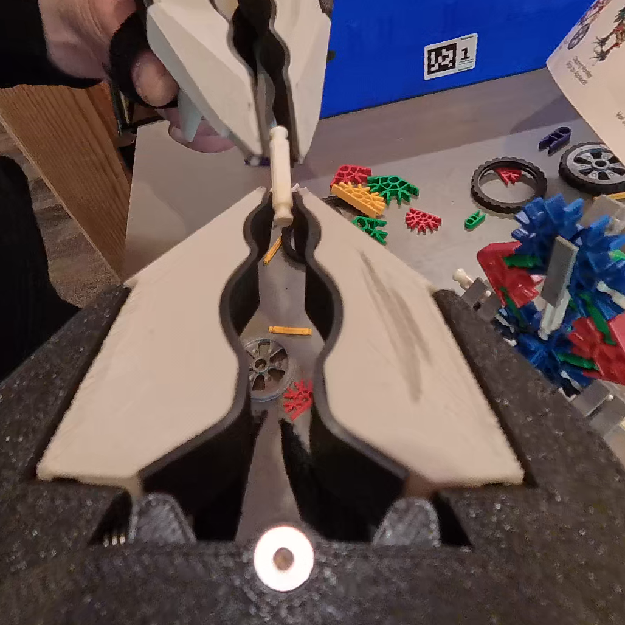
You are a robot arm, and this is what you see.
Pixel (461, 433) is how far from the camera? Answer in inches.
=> 2.9
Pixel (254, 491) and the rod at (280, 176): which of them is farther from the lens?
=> pixel (254, 491)
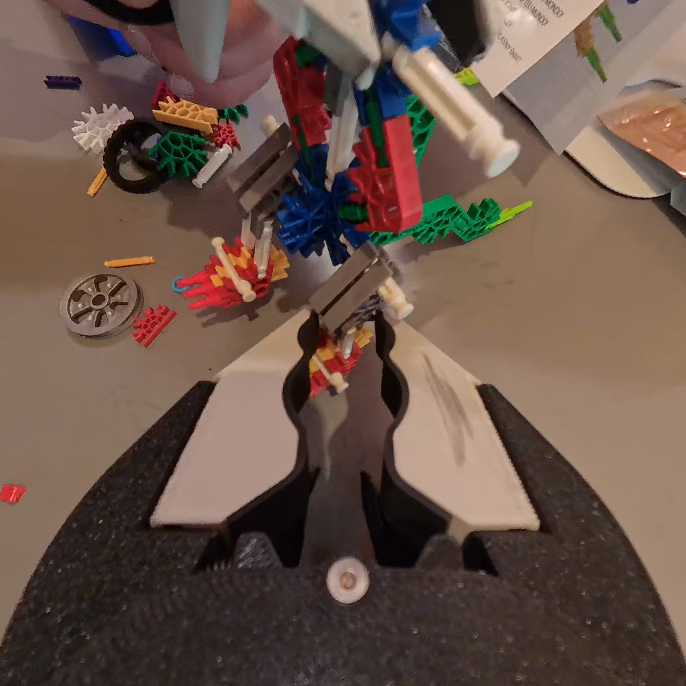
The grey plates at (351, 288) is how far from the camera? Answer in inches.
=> 4.4
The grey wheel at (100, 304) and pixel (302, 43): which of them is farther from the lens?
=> grey wheel at (100, 304)
